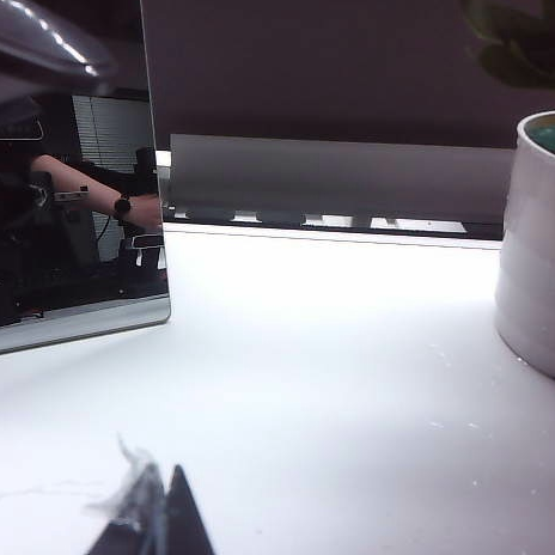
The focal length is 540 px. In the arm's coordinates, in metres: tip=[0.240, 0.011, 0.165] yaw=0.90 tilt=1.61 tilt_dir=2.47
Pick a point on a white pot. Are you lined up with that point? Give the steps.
White pot: at (546, 256)
Where the gripper would land, going straight down: below the picture
Gap right in the picture ≈ 0.193 m
Gap up in the picture ≈ 0.211 m
Picture right, in the arm's axes = (cos(yaw), sin(yaw)) = (cos(0.90), sin(0.90)) = (0.622, 0.783)
Picture up, in the arm's axes = (-sin(yaw), cos(yaw)) = (-0.783, 0.622)
Move = gap right × picture right + gap up × picture up = 0.193 × (0.622, 0.783) + 0.211 × (-0.783, 0.622) = (-0.045, 0.282) m
Goal = tip + move = (0.240, 0.011) + (-0.045, 0.282) = (0.195, 0.293) m
Distance to move = √((-0.045)² + 0.282²) = 0.286 m
Lined up (within 0.02 m)? 0.286 ≥ 0.02, so no
